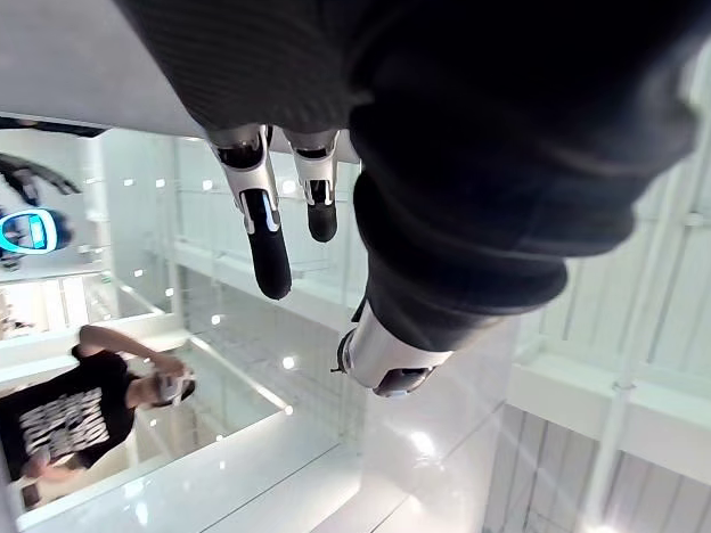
Operator: Give me the range from the camera to pixel (479,248). In metres, please.
Robot: 0.064 metres
Operator: How far off is pixel (467,339) from pixel (246,16)? In metres, please.
Robot: 0.089 metres
Operator: distance camera pixel (467,339)
In metres, please.
Robot: 0.096 metres
Operator: Which is closer to the camera if you compare pixel (331,145) and pixel (246,16)?
Robot: pixel (246,16)
Operator: Need depth of pixel (357,134) from the camera. In metres, please.
Robot: 0.067 metres
Operator: So how far is pixel (357,134) from pixel (201,15)? In metres, please.
Robot: 0.036 metres
Operator: At what distance from the camera does pixel (318,78) appear? In metres, please.
Robot: 0.073 metres
